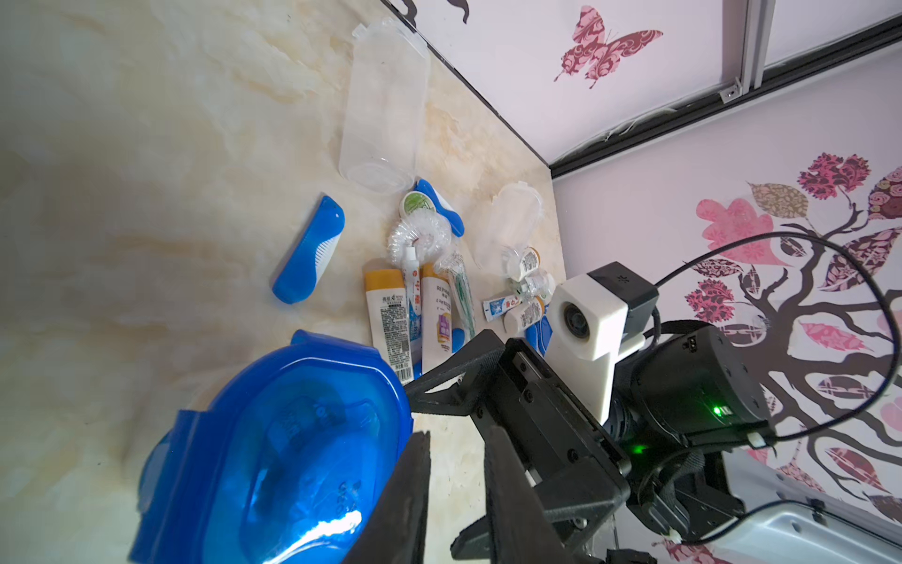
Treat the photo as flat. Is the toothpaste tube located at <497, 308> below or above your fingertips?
Above
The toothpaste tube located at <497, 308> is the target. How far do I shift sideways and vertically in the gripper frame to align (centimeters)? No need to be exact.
Right 7 cm, then down 18 cm
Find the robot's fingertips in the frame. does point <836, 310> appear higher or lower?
Higher
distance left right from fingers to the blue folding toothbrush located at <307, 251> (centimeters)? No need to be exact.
Left 12 cm
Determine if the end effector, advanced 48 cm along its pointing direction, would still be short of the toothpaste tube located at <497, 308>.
No
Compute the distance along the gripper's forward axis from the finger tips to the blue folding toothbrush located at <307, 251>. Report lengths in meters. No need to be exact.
0.18 m
